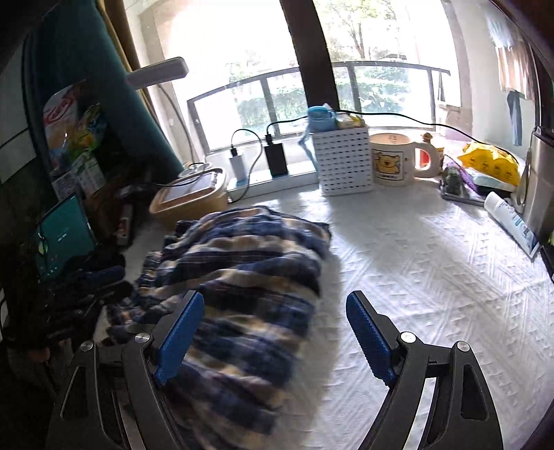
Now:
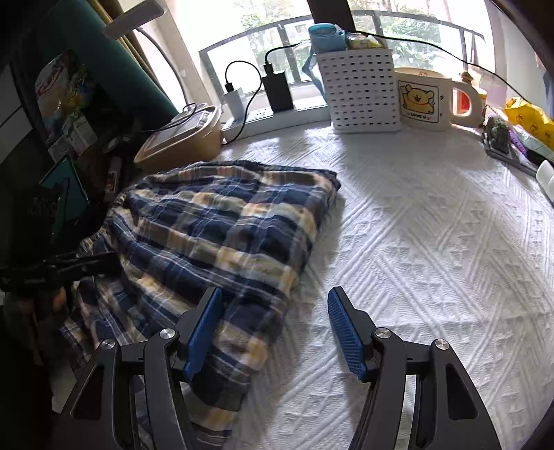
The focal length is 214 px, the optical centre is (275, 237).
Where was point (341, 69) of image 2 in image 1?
[330, 145]
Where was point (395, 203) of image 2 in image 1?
[372, 247]
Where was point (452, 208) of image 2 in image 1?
[412, 245]
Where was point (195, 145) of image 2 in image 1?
[209, 204]
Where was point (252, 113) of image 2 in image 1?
[253, 176]
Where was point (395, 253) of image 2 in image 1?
[374, 279]
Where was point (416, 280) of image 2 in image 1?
[390, 294]
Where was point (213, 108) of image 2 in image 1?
[220, 170]
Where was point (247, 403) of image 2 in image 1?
[293, 386]
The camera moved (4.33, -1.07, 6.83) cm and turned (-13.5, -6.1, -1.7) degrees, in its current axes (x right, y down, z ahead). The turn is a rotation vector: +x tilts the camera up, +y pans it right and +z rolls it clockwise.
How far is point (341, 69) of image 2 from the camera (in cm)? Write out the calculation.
In image 1: (330, 145)
Lens distortion: too large to triangulate
Estimated depth ≈ 17.7 cm
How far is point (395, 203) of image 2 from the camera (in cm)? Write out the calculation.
In image 1: (372, 247)
Lens distortion: too large to triangulate
Estimated depth ≈ 15.0 cm
